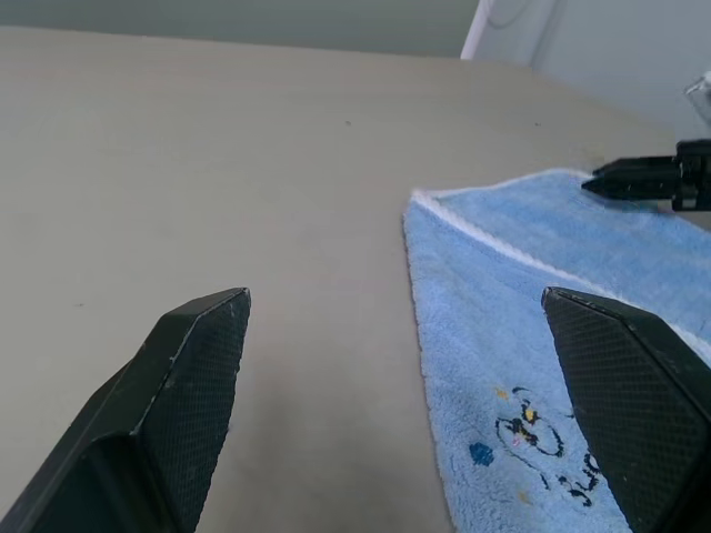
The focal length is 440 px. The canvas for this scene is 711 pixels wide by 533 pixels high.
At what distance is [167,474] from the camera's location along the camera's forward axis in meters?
0.063

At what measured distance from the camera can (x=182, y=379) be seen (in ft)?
0.221

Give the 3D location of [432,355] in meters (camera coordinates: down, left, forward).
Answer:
(0.040, -0.035, 0.199)

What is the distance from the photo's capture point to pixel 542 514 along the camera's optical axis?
150 millimetres

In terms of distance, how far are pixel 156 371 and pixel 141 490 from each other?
0.053ft

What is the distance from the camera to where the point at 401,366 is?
0.657 feet

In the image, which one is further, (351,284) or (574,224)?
(574,224)

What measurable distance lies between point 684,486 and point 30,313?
0.222 meters

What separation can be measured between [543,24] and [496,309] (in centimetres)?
99.3

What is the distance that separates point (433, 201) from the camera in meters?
0.309

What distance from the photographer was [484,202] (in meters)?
0.339

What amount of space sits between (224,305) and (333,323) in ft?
0.418

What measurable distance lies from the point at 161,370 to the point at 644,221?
409 mm

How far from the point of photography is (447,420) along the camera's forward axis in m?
0.173

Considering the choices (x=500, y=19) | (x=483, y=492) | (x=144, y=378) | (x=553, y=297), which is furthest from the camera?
(x=500, y=19)

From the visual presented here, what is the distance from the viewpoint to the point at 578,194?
382 mm

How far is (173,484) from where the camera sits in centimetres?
6.4

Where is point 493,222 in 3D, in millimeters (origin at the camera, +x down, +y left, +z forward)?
(-33, -100, 319)

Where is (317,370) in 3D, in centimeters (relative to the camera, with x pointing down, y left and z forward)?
(4.4, 1.7, 19.0)

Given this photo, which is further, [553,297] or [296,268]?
[296,268]

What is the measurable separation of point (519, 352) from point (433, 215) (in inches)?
4.61

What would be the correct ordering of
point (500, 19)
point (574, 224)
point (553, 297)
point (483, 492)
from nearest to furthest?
1. point (553, 297)
2. point (483, 492)
3. point (574, 224)
4. point (500, 19)

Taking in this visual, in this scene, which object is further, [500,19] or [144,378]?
[500,19]
